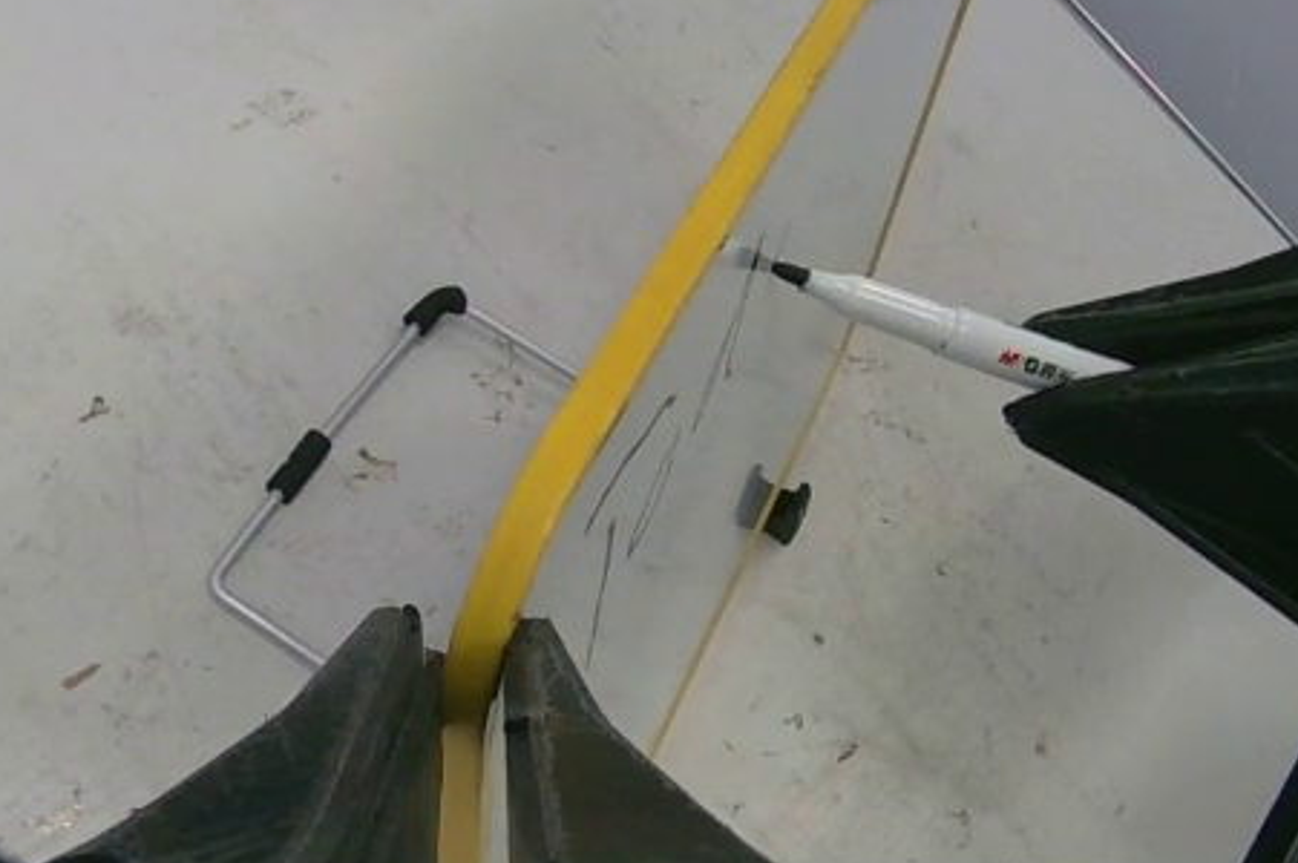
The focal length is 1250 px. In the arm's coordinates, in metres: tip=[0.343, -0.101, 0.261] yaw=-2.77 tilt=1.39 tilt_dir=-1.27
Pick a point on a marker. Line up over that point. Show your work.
Marker: at (968, 338)
Going straight down, the gripper lands at: (465, 639)
Error right in the image ≈ 0.103 m
Error up in the image ≈ 0.082 m
Image right, in the arm's axes = (cos(yaw), sin(yaw)) = (cos(-2.77), sin(-2.77)) = (-0.932, -0.363)
Image up, in the arm's axes = (-sin(yaw), cos(yaw)) = (0.363, -0.932)
Move = error right · image right + error up · image up = 0.103 · (-0.932, -0.363) + 0.082 · (0.363, -0.932) = (-0.066, -0.114) m
Goal = tip + move = (0.343, -0.101) + (-0.066, -0.114) = (0.277, -0.215) m
Distance to move = √((-0.066)² + (-0.114)²) = 0.132 m
Lined up before moving (within 0.02 m)? 0.132 ≥ 0.02, so no
